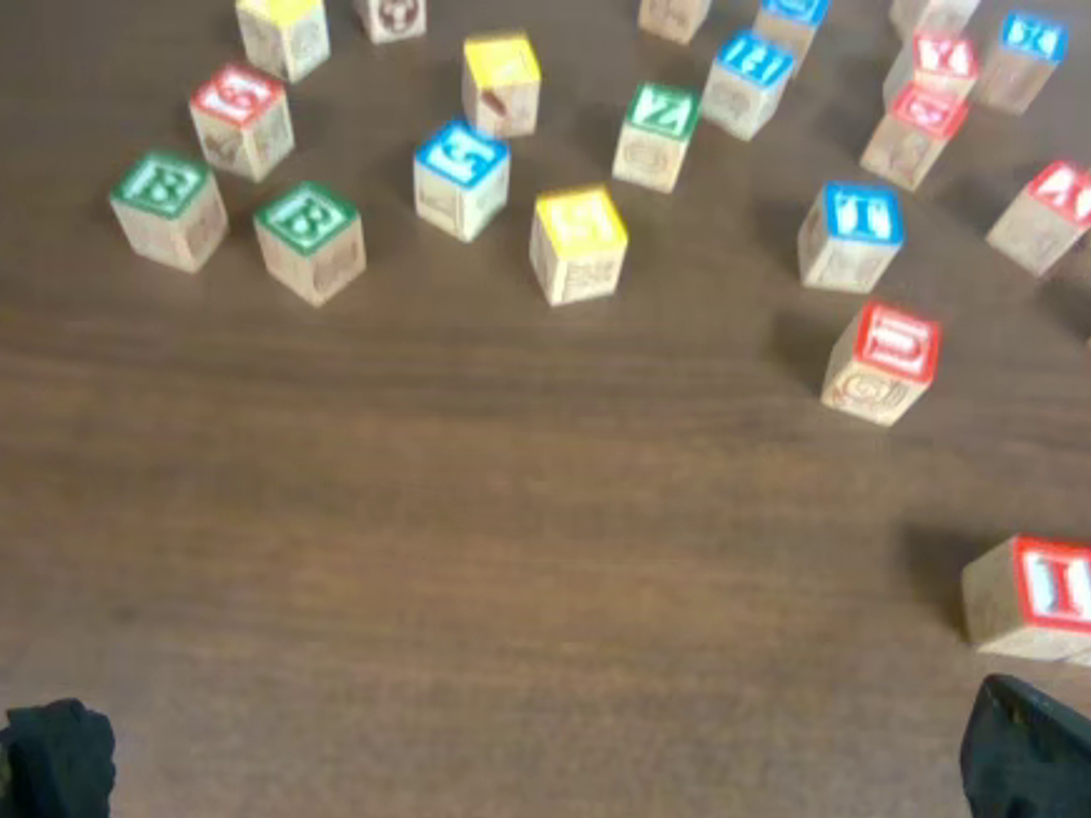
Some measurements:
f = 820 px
<question>How wide is the green-edged cube at (307, 224), for grasping purposes? In cm, please. Tell me briefly.</question>
<answer>My estimate is 4.1 cm.</answer>
